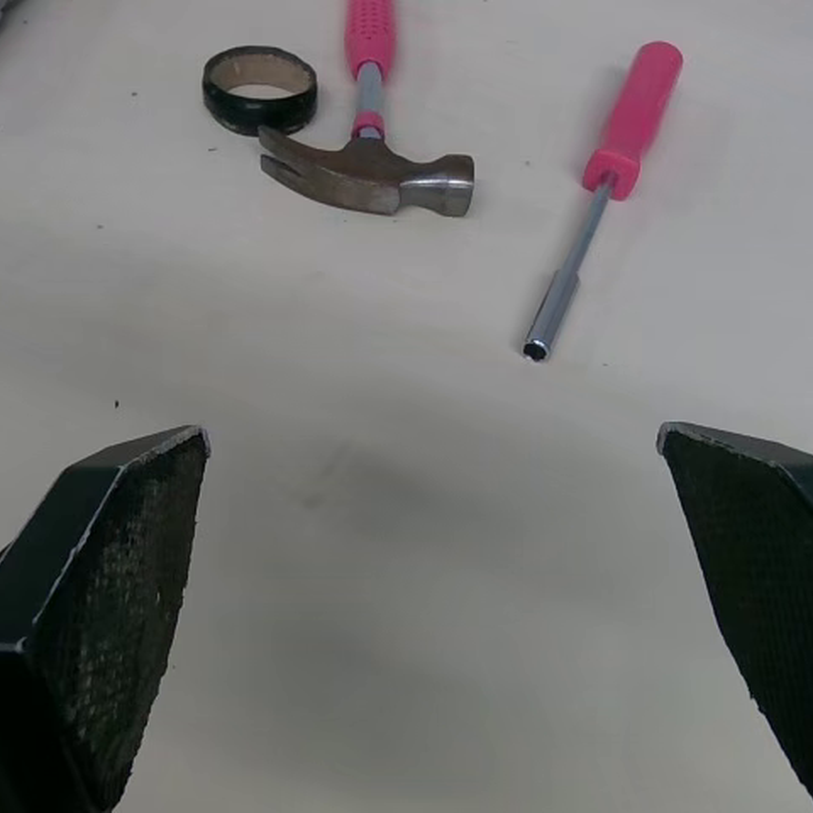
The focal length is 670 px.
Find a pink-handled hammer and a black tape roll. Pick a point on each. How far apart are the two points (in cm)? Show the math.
Pink-handled hammer: pixel (365, 176), depth ≈ 21.9 cm
Black tape roll: pixel (232, 68), depth ≈ 24.8 cm
Offset in the image plane ≈ 7.1 cm
Depth offset = 24.8 − 21.9 = 2.9 cm
Distance = √(offset in the image plane² + depth offset²) = √(7.1² + 2.9²) = 7.7 cm
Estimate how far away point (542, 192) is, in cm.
23.3
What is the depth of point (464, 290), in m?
0.205
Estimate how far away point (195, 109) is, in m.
0.242
